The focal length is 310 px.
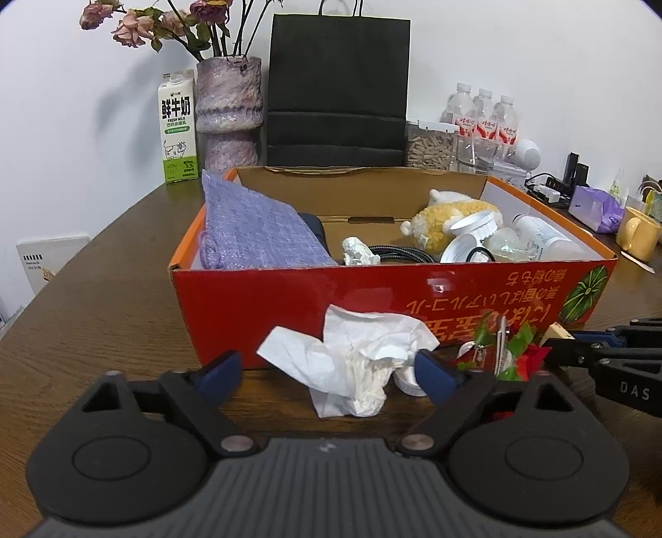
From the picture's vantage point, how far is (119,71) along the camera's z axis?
1.607 ft

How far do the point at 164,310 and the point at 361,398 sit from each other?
0.566 feet

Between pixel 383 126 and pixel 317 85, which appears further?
pixel 383 126

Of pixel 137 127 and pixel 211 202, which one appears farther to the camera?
pixel 137 127

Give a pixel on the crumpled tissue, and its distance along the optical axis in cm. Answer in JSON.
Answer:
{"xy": [356, 364], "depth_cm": 13.7}

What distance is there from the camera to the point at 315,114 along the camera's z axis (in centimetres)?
50.9

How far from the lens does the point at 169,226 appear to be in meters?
0.36

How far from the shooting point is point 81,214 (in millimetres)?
671

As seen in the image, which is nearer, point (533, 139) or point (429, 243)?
point (429, 243)

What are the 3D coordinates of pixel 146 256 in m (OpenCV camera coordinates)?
(-0.199, -0.022, 0.295)

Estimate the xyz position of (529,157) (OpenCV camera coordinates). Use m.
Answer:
(0.489, -0.291, 0.593)

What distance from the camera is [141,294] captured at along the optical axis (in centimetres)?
23.9

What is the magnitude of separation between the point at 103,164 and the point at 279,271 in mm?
794

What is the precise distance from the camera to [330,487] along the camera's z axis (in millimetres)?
46

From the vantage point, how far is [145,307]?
224 mm

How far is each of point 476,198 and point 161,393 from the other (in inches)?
16.53

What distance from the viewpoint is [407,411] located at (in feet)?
0.51

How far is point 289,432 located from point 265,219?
157 mm
